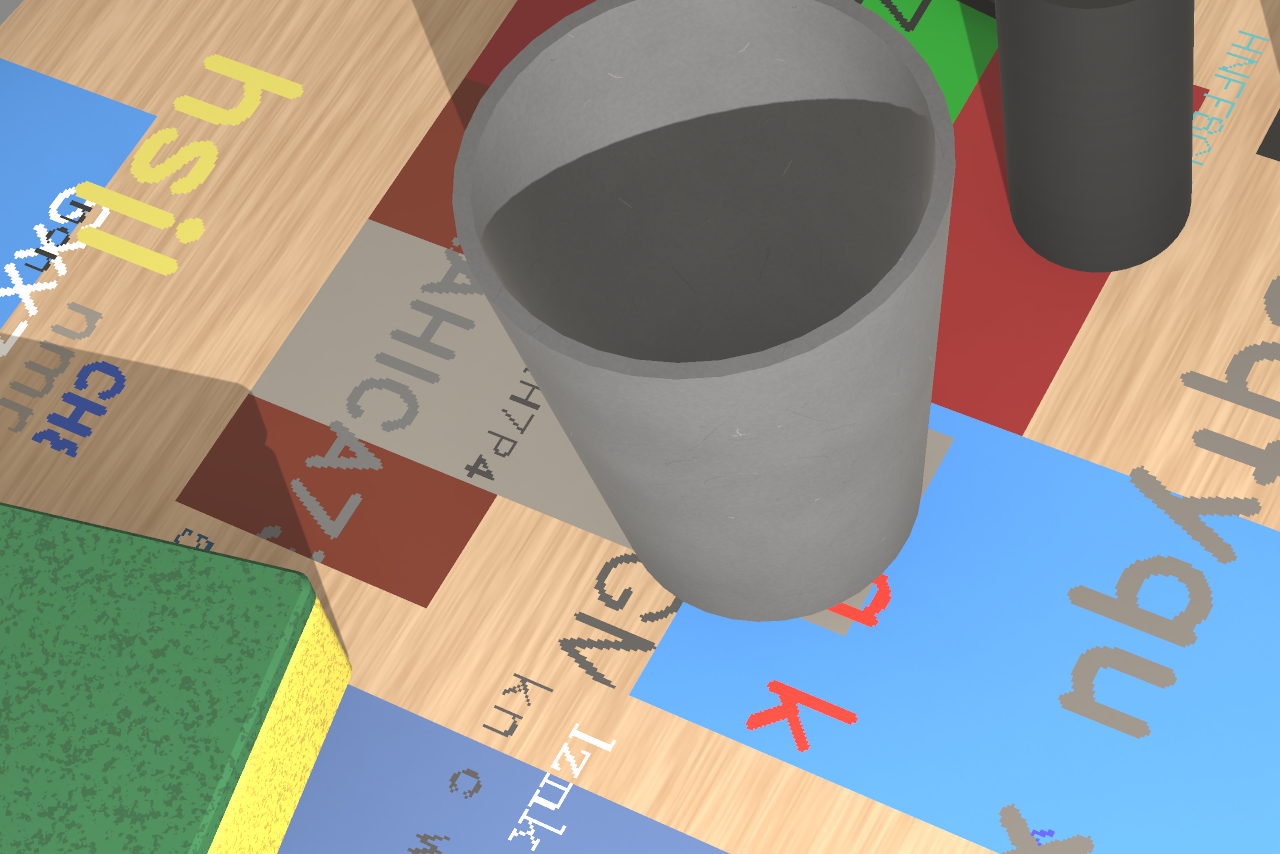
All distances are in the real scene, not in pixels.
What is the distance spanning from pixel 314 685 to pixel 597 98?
0.116 metres

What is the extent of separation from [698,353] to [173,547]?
10.5 cm

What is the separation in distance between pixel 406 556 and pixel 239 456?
0.042m

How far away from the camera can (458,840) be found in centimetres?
52.3

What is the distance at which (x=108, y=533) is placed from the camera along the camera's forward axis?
0.526 m

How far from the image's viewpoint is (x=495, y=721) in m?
0.534

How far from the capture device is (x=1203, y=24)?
1.950ft

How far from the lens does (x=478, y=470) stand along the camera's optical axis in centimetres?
56.3

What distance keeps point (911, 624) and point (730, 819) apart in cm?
4.9

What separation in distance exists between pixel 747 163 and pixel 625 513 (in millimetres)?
65

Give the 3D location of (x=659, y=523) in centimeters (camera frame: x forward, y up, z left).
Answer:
(50.5, -1.6, -0.3)

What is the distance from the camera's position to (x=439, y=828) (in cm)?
52.4

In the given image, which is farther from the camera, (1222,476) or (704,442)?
(1222,476)

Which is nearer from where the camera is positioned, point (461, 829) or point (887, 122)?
point (887, 122)

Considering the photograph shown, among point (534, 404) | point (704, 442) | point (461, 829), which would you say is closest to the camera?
point (704, 442)

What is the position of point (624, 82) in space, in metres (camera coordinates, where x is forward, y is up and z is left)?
(0.501, 0.058, 0.003)

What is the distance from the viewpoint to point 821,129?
50.6 cm

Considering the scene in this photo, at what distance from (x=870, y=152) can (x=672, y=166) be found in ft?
0.124

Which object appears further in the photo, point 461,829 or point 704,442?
point 461,829

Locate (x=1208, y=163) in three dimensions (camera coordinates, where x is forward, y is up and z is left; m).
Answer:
(0.576, 0.051, -0.111)

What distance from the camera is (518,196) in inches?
19.42

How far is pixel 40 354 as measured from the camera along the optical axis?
0.594 m

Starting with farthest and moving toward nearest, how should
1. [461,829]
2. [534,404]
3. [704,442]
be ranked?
[534,404]
[461,829]
[704,442]
